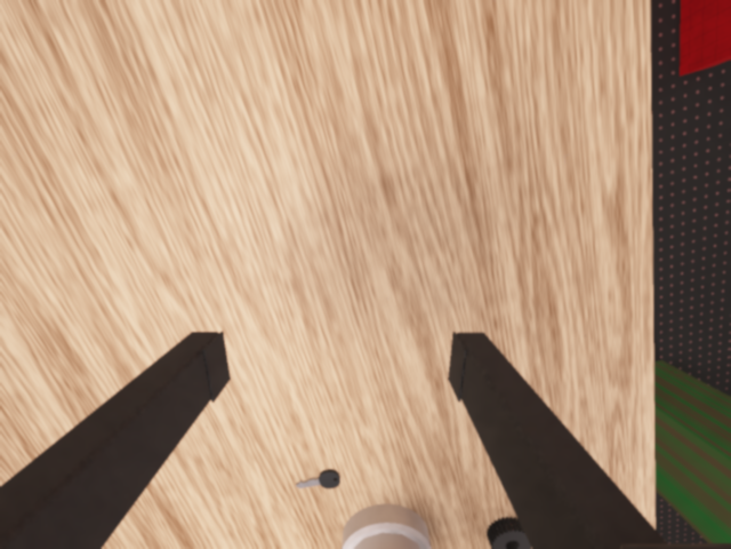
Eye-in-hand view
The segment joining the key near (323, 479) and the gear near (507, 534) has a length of 191 mm.
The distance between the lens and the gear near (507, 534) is 272 mm.
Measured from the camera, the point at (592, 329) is 230 mm away.
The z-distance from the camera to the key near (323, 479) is 265 mm.
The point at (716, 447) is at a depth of 853 mm.
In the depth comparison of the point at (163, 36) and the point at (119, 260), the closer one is the point at (163, 36).
